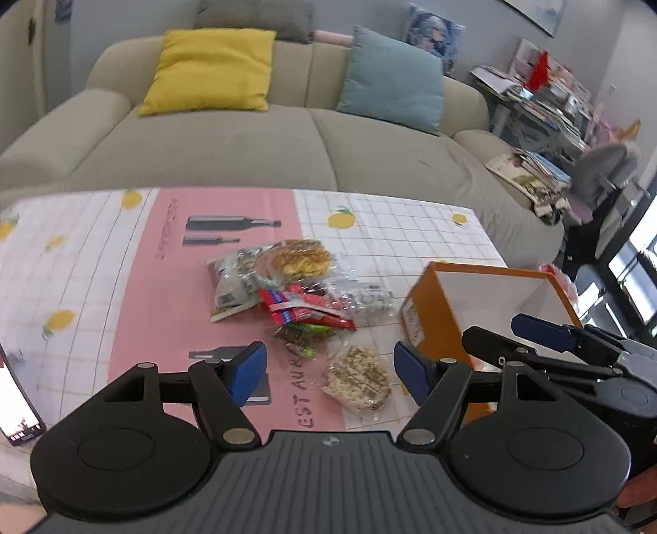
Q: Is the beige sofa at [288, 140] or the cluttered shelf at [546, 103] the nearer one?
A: the beige sofa
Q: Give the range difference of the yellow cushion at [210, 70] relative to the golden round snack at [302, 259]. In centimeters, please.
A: 37 cm
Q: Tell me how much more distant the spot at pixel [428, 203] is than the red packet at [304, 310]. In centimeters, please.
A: 36 cm
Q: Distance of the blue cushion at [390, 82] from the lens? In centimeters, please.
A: 104 cm
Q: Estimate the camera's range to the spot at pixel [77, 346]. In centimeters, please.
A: 30 cm
